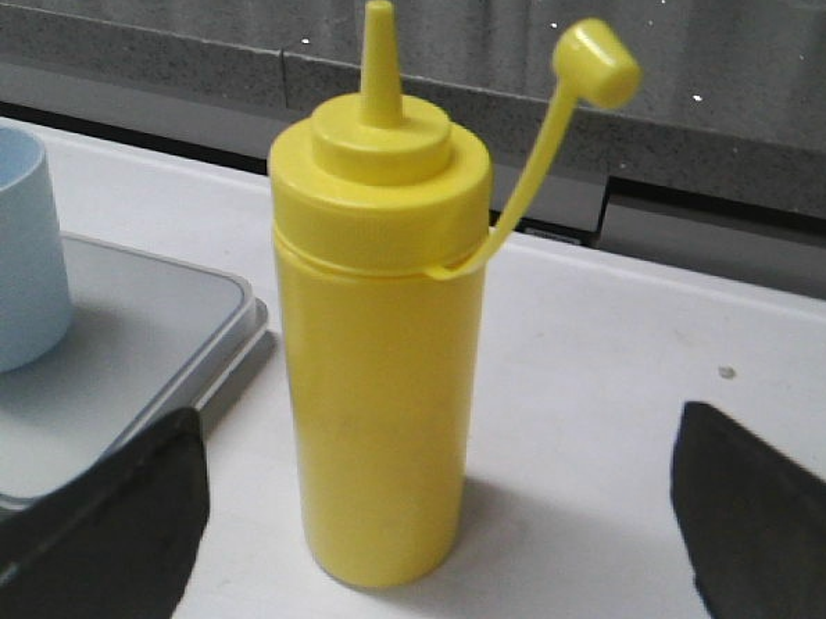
<question>Ignoring left and right, is the bottle up or down from the cup in the picture?
(A) down
(B) up</question>
<answer>B</answer>
<question>Would a rightward motion of the gripper carry it away from the bottle?
(A) Yes
(B) No</question>
<answer>A</answer>
<question>Which horizontal direction in the frame leads the cup to the bottle?
(A) left
(B) right</question>
<answer>B</answer>
